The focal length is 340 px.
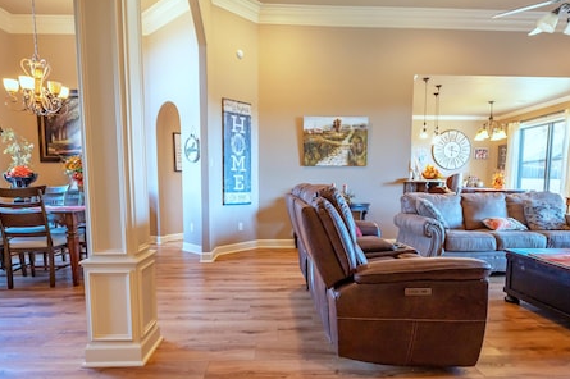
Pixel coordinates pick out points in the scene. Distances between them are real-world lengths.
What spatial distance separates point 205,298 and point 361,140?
3363 millimetres

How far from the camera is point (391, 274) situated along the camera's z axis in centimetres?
179

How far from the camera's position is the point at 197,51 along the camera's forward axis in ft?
15.3

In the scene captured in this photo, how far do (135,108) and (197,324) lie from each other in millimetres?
1581

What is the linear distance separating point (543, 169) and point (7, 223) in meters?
9.59

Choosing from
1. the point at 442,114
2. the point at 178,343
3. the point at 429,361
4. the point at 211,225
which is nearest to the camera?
the point at 429,361

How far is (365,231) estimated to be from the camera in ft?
12.2

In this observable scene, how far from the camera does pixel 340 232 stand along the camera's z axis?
1.89m

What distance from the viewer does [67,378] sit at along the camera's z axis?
1839 millimetres

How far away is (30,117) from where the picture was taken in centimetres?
561

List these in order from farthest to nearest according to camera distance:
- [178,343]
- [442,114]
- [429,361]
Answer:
1. [442,114]
2. [178,343]
3. [429,361]

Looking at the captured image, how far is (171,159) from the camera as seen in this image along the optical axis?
5.96 metres

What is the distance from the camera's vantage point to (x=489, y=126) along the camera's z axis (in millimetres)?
8409

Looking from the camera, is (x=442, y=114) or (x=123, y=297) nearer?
(x=123, y=297)

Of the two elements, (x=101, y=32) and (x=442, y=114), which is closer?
(x=101, y=32)

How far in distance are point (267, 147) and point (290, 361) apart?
12.0ft

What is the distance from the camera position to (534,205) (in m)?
4.17

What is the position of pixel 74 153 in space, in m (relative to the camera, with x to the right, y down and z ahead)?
(-3.39, -0.57, 5.66)

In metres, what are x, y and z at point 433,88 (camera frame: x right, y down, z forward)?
(2.72, -1.82, 6.38)

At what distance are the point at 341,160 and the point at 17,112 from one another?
5.06m

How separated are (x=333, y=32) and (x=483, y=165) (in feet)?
22.0

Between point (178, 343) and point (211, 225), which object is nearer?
point (178, 343)

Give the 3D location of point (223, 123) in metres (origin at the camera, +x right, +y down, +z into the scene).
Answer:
(-0.82, -0.87, 4.71)
